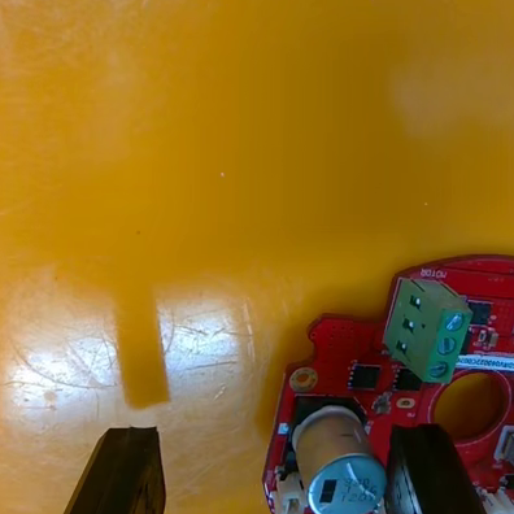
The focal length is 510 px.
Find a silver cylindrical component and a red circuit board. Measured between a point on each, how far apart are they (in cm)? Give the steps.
Silver cylindrical component: at (336, 466), depth ≈ 9.5 cm
Red circuit board: at (336, 345), depth ≈ 10.9 cm
Gap across the image ≈ 1.9 cm
Depth gap = 10.9 − 9.5 = 1.4 cm
Straight-line distance = √(gap across the image² + depth gap²) = √(1.9² + 1.4²) = 2.4 cm
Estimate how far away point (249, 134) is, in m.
0.093
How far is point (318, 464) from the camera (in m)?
0.096
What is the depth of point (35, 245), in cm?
9.4
